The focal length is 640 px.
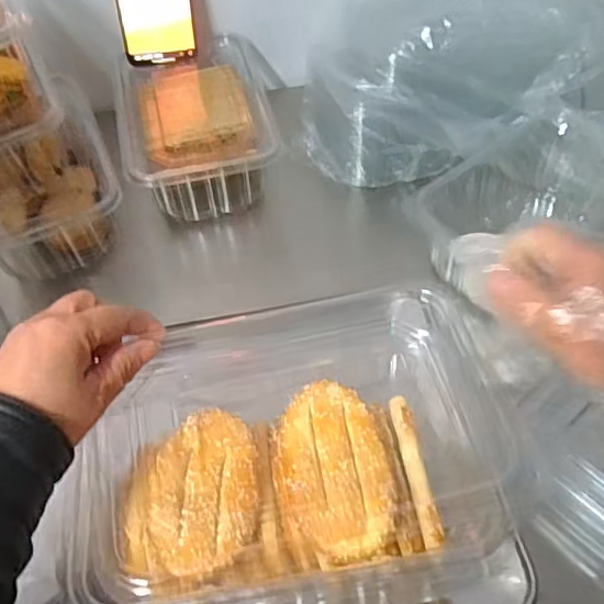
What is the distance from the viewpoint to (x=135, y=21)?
0.698m

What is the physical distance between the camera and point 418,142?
674 millimetres

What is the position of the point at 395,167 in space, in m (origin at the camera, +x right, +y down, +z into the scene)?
(0.102, -0.146, 0.698)

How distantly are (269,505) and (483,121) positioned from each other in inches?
19.40

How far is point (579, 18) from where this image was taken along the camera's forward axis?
0.642m

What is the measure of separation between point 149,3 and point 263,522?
0.578 meters

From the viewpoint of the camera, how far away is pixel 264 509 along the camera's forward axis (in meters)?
0.341

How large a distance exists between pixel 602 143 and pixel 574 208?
0.077 meters

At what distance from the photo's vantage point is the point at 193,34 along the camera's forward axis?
28.44 inches

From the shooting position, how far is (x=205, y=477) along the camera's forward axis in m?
0.340

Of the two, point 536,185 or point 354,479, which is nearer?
point 354,479

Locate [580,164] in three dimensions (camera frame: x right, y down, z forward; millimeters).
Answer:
(285, -141, 659)

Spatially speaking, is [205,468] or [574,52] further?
[574,52]

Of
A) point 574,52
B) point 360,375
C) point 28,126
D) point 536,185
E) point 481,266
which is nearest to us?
point 481,266

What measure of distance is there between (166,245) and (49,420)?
0.462 m

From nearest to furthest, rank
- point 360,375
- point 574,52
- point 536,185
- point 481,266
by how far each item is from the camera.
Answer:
point 481,266 < point 360,375 < point 574,52 < point 536,185

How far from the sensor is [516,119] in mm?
677

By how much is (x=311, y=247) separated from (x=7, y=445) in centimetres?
57.8

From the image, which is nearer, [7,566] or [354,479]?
[7,566]

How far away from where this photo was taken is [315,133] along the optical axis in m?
0.734

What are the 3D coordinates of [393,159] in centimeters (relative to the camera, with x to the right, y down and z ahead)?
(9.8, -15.3, 69.1)

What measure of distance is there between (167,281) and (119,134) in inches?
6.91

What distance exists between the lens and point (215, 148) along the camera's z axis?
69.4 centimetres
